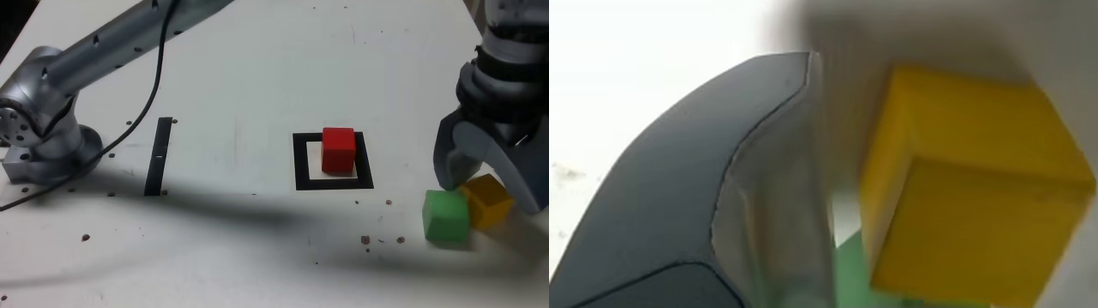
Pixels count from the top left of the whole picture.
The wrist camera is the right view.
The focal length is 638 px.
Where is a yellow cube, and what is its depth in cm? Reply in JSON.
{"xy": [975, 187], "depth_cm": 13.0}
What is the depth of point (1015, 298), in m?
0.147
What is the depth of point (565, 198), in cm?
18.2
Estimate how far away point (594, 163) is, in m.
0.175
